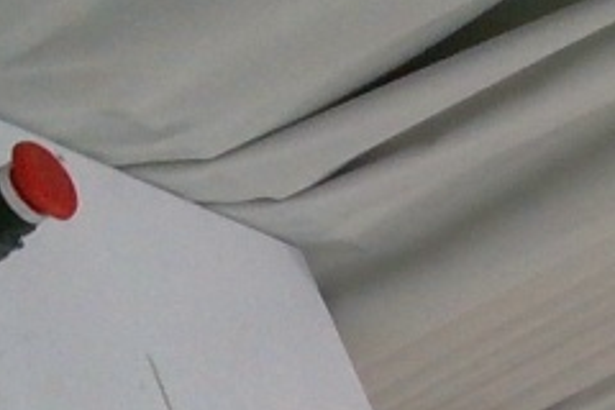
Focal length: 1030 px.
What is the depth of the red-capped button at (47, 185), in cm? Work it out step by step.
Actual span ≈ 3.6 cm
Opposite edges: (13, 151), (73, 211)
Span in the image = √((73 − 13)² + (211 − 151)²) = 85 px
Depth = focal length × actual span / span in the image = 1030 × 3.6 / 85 = 43.6 cm
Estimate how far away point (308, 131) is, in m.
0.722
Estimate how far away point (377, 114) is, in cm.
72.2
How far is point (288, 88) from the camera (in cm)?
66.1
